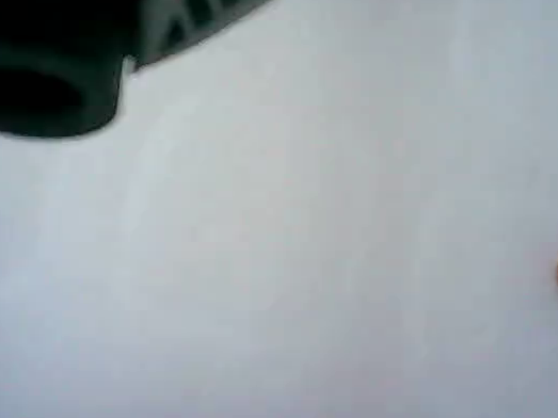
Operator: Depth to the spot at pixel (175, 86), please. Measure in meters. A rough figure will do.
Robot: Around 0.24 meters.
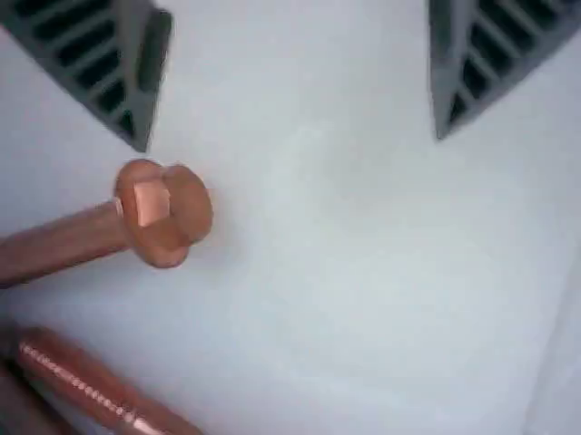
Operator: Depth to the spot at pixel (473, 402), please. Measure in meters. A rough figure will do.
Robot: Around 0.15 meters.
